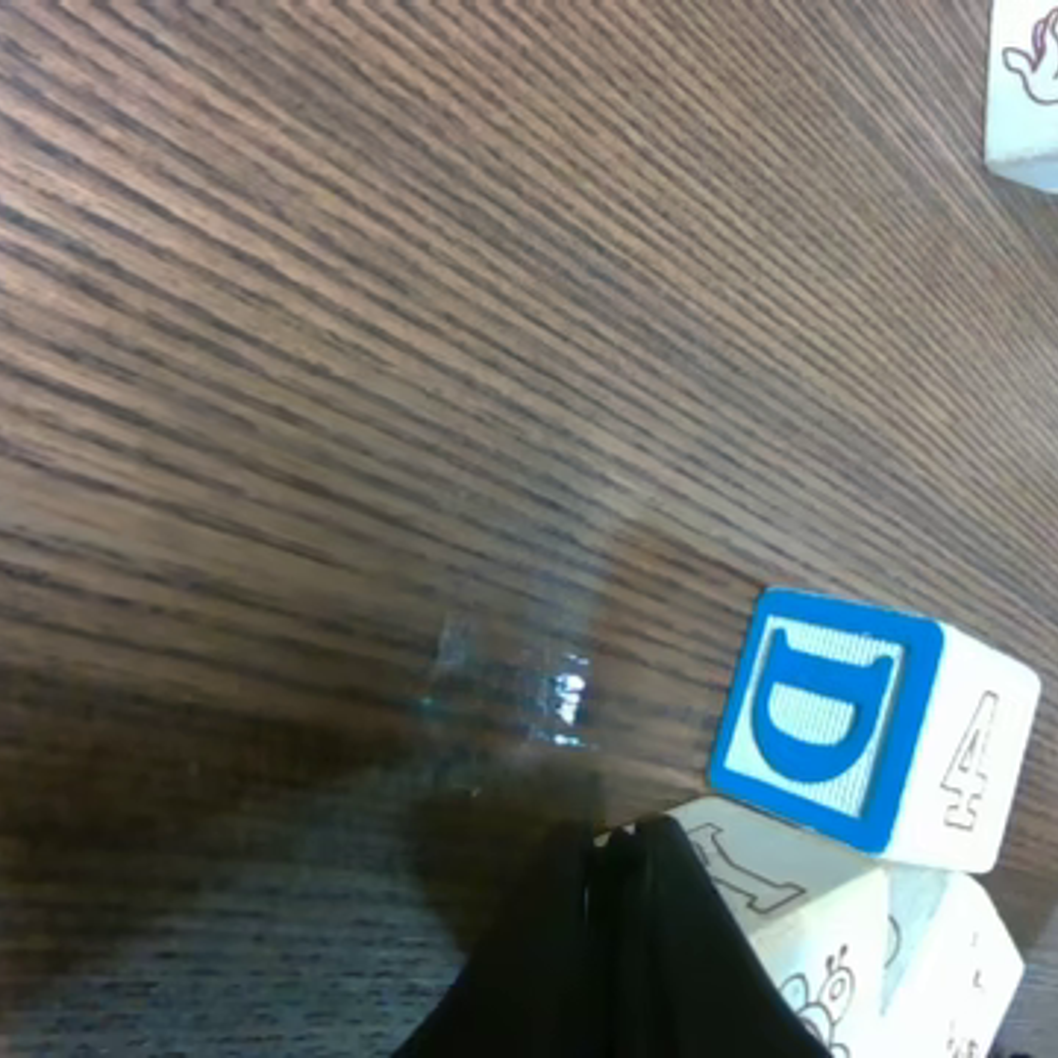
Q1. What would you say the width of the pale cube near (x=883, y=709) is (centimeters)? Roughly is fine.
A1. approximately 4 cm

